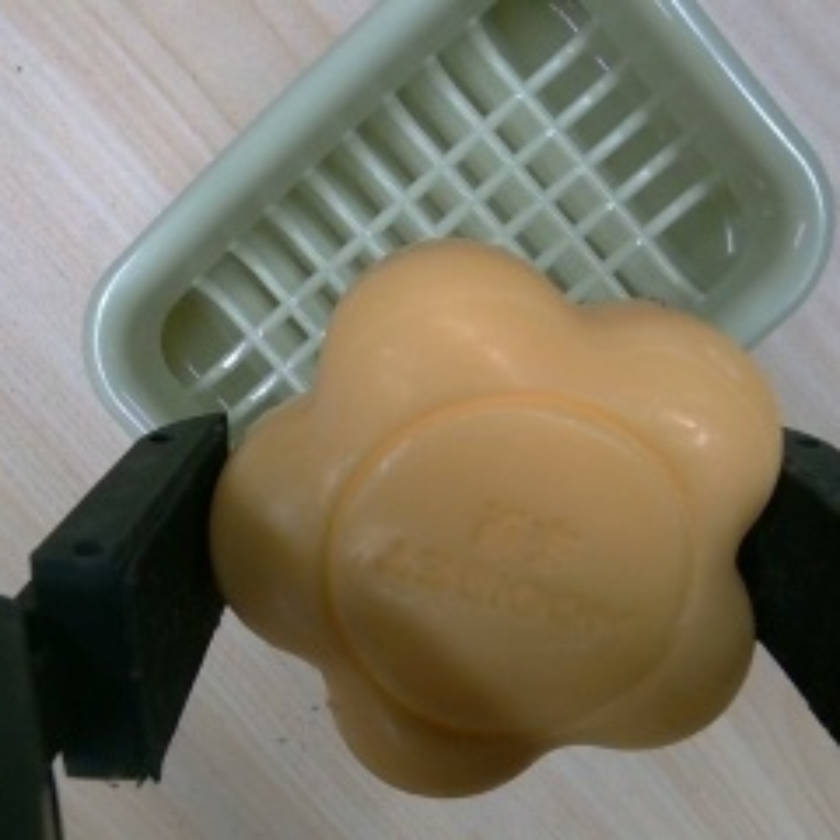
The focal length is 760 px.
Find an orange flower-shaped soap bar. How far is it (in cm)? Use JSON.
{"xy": [488, 505], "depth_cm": 7.3}
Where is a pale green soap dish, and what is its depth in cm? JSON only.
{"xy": [561, 131], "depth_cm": 14.4}
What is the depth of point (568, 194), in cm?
14.6
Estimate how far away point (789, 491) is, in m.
0.081
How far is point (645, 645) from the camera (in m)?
0.076
